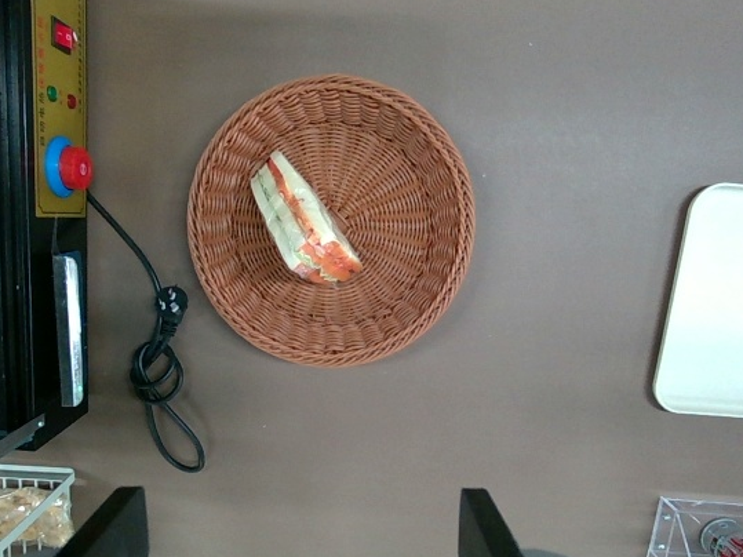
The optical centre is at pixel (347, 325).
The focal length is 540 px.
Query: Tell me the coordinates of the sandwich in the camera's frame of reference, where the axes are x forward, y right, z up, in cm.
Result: (48.6, -4.0, 9.5)
